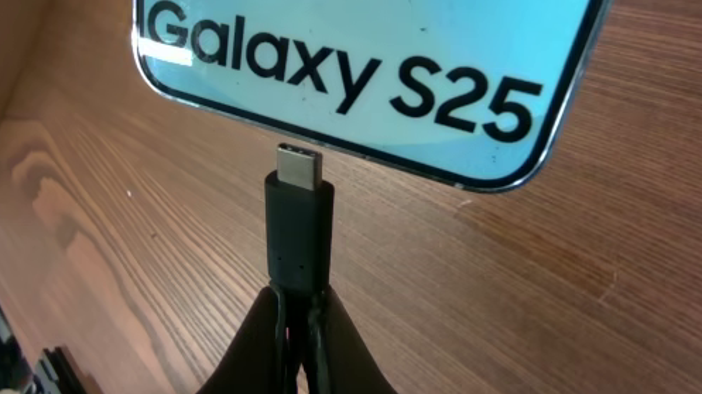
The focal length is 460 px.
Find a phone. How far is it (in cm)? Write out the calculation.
Position in the image: (370, 19)
Edges: (133, 39), (593, 39)
Apparent size = 593 - 133 = 460 px
Actual size ~ 6.4 cm
Depth = focal length * actual size / apparent size = 460 * 6.4 / 460 = 6.4 cm
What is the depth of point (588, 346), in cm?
24.1
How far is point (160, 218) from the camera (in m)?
0.462
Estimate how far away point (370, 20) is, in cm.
6.1
